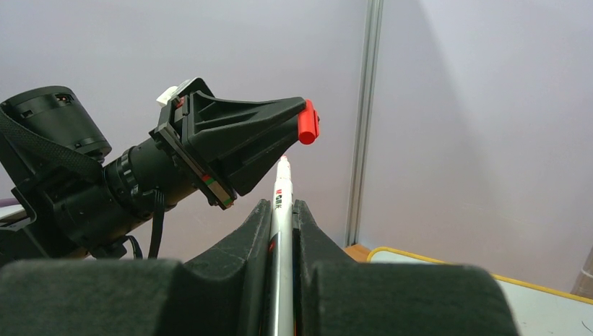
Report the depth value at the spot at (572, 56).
21 inches
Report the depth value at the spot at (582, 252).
22 inches
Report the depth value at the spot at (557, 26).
21 inches
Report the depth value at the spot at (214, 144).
8 inches
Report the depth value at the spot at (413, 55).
31 inches
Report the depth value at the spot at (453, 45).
27 inches
